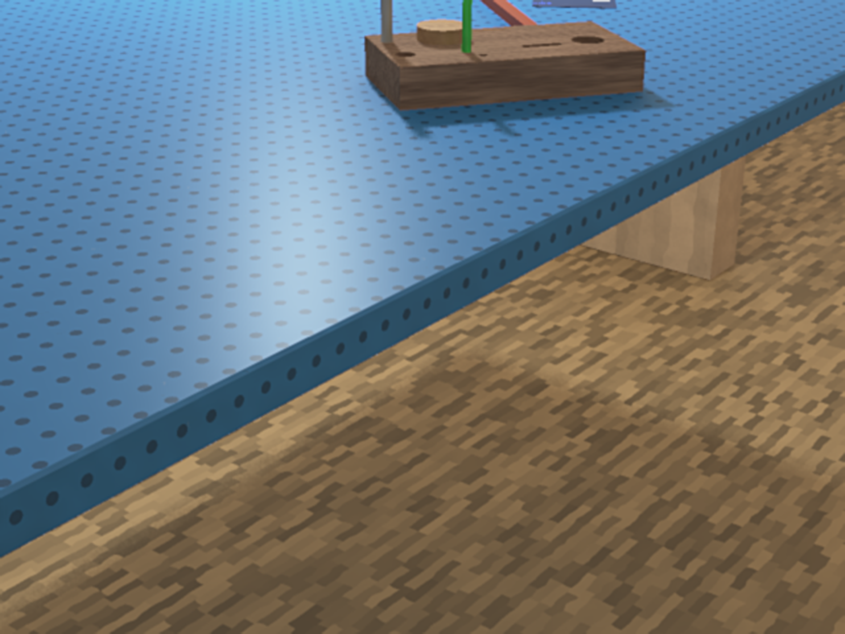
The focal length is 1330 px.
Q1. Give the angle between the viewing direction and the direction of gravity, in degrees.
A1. About 65 degrees

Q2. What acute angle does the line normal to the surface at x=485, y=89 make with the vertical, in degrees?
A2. About 90 degrees

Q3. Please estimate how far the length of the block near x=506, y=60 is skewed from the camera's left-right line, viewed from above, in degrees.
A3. About 16 degrees

